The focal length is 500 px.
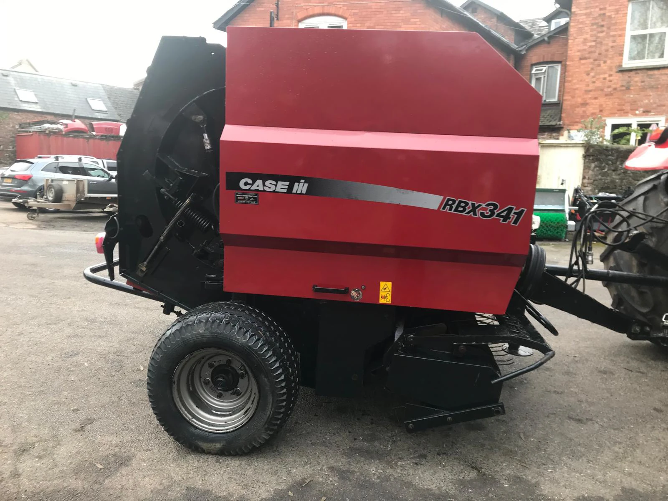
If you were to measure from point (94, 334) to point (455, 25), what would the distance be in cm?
1519

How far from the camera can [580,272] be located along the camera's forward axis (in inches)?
140

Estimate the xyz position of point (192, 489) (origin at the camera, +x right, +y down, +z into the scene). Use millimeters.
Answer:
(-763, 1286, 2668)

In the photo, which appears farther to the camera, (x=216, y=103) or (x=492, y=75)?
(x=216, y=103)

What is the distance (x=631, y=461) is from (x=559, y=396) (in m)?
0.87

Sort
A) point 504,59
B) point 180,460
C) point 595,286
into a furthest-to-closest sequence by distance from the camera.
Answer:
point 595,286, point 180,460, point 504,59

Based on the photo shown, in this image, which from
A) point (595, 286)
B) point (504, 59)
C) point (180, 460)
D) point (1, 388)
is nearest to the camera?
point (504, 59)

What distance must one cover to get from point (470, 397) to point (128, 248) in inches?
93.1

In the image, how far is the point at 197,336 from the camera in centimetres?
282

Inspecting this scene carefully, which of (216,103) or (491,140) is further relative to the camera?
(216,103)

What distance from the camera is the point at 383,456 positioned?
3.02 meters

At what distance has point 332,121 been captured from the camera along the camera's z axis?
262 cm

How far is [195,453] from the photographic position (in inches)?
117

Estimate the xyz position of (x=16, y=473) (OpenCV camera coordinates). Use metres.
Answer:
(-1.77, 1.24, 2.77)

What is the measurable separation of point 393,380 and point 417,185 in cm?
114

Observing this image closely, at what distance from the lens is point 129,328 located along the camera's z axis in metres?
5.14

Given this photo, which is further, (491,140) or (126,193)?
(126,193)

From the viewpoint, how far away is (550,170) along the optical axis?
13516mm

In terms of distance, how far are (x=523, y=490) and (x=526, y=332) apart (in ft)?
2.84

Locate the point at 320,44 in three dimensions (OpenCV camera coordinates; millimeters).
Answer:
(-69, -1077, 2586)

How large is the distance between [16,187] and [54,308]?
35.2 feet

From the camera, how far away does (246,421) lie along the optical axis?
2.93m

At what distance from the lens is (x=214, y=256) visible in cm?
325
